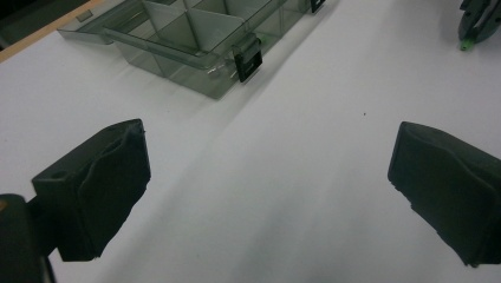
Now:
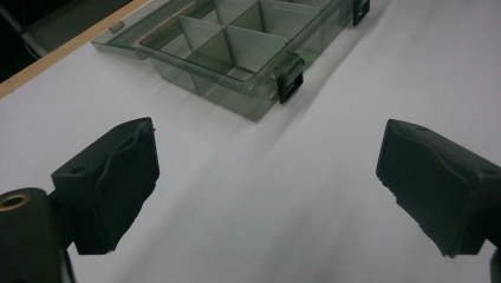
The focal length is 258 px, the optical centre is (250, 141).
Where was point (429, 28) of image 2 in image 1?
[379, 14]
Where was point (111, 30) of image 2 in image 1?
[79, 19]
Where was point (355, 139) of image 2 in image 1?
[307, 111]
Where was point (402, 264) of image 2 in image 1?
[342, 215]
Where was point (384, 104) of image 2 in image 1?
[335, 80]
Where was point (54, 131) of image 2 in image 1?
[17, 116]
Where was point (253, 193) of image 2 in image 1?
[211, 163]
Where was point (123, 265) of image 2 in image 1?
hidden
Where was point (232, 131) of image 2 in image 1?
[194, 109]
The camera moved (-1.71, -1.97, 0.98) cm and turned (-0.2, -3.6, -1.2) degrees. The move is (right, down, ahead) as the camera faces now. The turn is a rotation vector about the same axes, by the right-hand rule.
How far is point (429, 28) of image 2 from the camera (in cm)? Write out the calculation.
In image 1: (379, 14)
Lens distortion: small
With the camera's turn undone = (379, 14) rotated by (0.2, 3.6, 1.2) degrees = (403, 11)
Disparity in x = 403 - 429 = -26 px
Pixels from centre = 403 - 250 = 153 px
Depth = (focal length * move right - pixels from centre * move ahead) / disparity = (258 * (-1.71) - 153 * 0.98) / (-26) = (-441.18 - 149.94) / (-26) = -591.12 / (-26) = 22.7 cm
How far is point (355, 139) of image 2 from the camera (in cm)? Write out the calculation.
In image 1: (307, 111)
Lens distortion: small
With the camera's turn undone = (307, 111) rotated by (0.2, 3.6, 1.2) degrees = (325, 111)
Disparity in x = 325 - 355 = -30 px
Pixels from centre = 325 - 250 = 75 px
Depth = (focal length * move right - pixels from centre * move ahead) / disparity = (258 * (-1.71) - 75 * 0.98) / (-30) = (-441.18 - 73.5) / (-30) = -514.68 / (-30) = 17.2 cm
